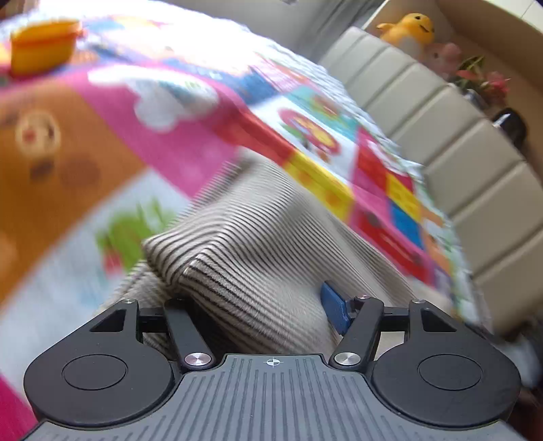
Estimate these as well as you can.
Operator: Which of the colourful patchwork quilt seen at [190, 111] and pixel [360, 340] is at the front, depth-wise? Use a full sentence.
Robot: Depth-wise, of the colourful patchwork quilt seen at [190, 111] and pixel [360, 340], the nearer is pixel [360, 340].
Operator: Pixel [356, 29] and the headboard seen at [441, 128]: which of them is farther from the lens? Use a full sentence.
Robot: Of pixel [356, 29] and the headboard seen at [441, 128], the camera is farther from pixel [356, 29].
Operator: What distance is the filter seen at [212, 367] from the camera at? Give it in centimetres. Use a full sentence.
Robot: I can't spot any filter.
Operator: Need depth of pixel [415, 176] from the camera. Give it in centimetres. Use a full sentence.
Robot: Relative to the camera, pixel [415, 176] sits at a depth of 62.4 cm.
